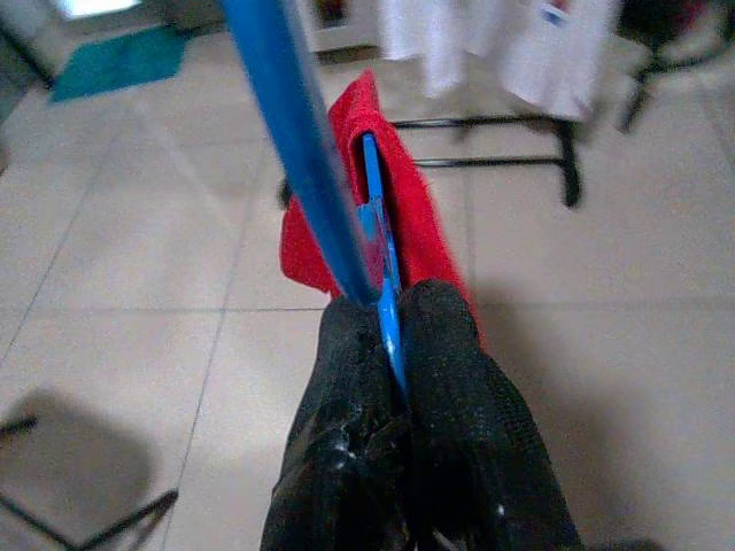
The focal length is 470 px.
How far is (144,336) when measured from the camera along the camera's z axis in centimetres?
96.8

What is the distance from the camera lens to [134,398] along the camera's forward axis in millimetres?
899

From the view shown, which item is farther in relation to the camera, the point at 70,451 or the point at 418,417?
the point at 70,451

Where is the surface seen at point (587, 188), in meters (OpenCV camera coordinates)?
(0.511, -0.190, 1.089)

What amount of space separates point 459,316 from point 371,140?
6.3 cm

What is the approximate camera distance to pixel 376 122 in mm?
125

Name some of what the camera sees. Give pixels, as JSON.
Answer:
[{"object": "blue hanger", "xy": [311, 173]}]

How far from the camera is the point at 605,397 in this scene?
32.24 inches

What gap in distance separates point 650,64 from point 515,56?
1.097 ft

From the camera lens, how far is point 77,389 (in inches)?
36.01

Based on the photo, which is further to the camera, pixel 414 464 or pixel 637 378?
pixel 637 378

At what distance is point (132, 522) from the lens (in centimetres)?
78.9

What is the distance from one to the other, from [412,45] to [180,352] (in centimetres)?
73.0

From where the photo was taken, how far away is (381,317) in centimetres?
7.7

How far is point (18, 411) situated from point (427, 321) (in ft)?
3.643

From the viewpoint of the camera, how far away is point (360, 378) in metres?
0.066

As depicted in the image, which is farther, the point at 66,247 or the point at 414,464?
the point at 66,247

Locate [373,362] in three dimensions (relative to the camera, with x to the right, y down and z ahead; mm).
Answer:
(1, 14, 70)
